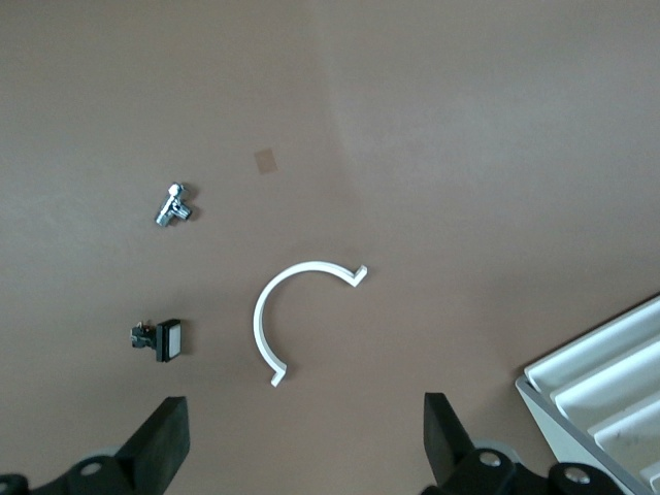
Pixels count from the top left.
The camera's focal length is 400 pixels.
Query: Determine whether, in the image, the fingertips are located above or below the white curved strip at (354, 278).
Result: Below.
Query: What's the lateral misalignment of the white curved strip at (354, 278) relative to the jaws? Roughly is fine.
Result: Right 4 cm.
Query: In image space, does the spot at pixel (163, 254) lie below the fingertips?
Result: No.
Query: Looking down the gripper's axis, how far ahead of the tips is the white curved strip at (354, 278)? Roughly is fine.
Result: 35 cm.
